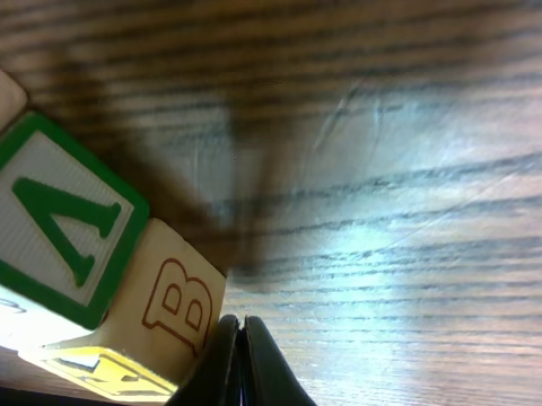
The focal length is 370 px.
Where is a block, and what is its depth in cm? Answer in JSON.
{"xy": [131, 361], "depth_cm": 6.9}
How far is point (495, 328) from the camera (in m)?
0.092
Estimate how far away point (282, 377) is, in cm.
6.2
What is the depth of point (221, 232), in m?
0.082
